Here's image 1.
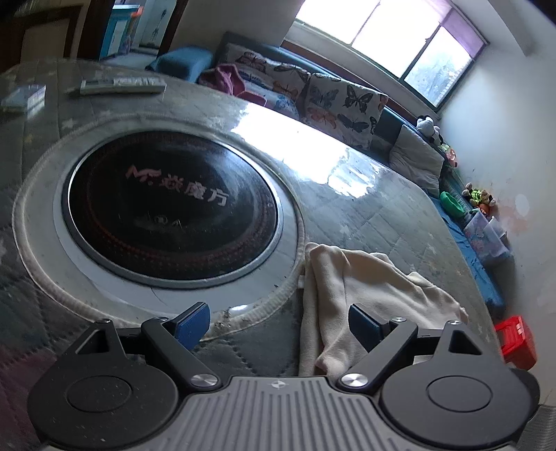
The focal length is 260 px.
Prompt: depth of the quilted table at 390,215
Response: Around 16.8 inches.

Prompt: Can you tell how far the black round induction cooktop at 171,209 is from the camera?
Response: Around 9.0 inches.

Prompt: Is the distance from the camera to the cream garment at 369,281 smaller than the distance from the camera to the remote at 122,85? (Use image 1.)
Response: Yes.

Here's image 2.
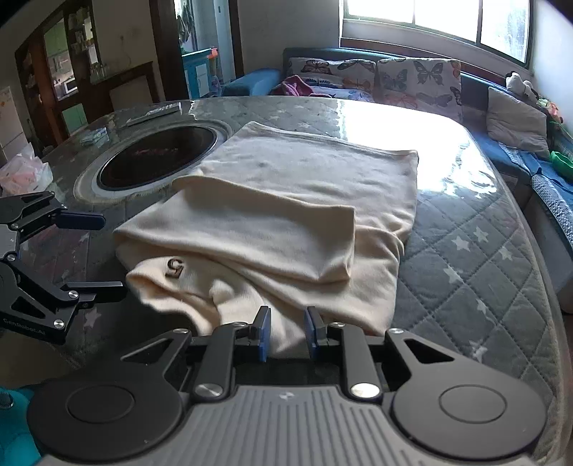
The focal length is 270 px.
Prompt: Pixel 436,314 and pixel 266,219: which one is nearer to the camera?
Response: Pretty sure it's pixel 436,314.

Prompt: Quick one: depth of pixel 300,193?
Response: I'd say 11.3 inches.

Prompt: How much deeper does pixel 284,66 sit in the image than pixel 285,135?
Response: It's 48.6 inches deeper.

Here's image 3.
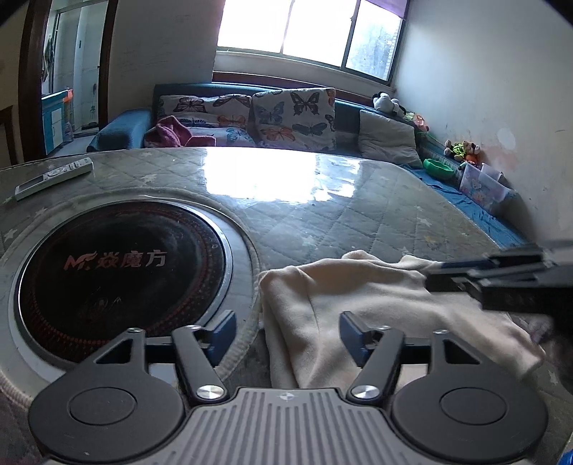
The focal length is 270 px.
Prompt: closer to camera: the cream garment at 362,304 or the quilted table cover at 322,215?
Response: The cream garment is in front.

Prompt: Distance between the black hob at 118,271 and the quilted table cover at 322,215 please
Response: 10.1 inches or so.

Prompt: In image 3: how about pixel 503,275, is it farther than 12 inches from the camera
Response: No.

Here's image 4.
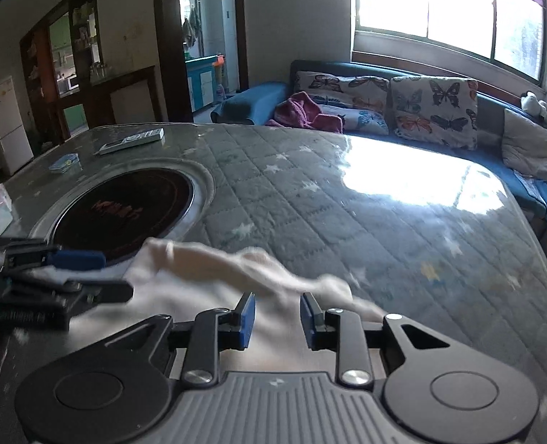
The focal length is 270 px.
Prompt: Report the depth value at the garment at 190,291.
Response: The garment at 190,291 sits about 7.9 inches away.

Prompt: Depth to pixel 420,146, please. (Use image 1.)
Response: 73.4 inches, roughly.

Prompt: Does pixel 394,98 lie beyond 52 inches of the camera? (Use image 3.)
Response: Yes.

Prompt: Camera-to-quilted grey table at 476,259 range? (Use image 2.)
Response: I'd estimate 8.7 inches.

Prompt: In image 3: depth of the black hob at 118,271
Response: About 8.3 inches from the camera.

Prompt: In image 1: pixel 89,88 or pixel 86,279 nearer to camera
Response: Looks like pixel 86,279.

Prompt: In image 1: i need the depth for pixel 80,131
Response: About 8.9 inches from the camera.

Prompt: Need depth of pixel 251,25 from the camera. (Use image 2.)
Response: Maybe 60.2 inches.

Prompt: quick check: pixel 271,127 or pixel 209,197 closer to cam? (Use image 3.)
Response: Pixel 209,197 is the nearer one.

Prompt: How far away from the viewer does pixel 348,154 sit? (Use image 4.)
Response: 17.1 inches, roughly.

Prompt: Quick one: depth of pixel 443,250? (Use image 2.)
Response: It's roughly 9.1 inches from the lens.

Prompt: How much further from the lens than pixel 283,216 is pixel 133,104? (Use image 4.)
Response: Close to 77.1 inches.

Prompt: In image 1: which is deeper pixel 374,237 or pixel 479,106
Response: Pixel 479,106 is further.

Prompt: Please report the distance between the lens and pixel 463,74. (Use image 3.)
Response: Roughly 64.7 inches.

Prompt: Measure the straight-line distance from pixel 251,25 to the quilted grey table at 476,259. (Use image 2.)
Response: Just about 88.3 inches.

